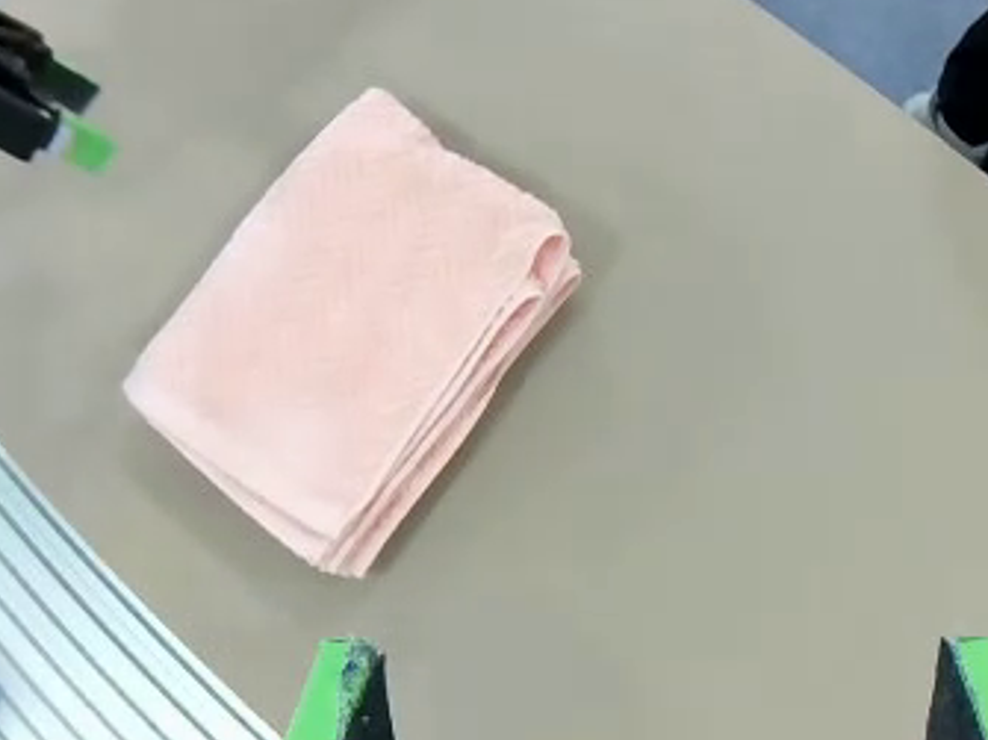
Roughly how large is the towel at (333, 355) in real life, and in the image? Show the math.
Physical span ≈ 25.0 cm
Opposite edges: (231, 493), (474, 167)
Span in the image = √((474 - 231)² + (493 - 167)²) = 407 px
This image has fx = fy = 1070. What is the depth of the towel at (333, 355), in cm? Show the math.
Distance = focal length × physical span / span in the image = 1070 × 25.0 / 407 = 65.7 cm
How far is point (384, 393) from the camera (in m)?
0.639
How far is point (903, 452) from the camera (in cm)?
67.8
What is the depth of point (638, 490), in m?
0.678
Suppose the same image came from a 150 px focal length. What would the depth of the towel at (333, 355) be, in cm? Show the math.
Distance = focal length × physical span / span in the image = 150 × 25.0 / 407 = 9.2 cm
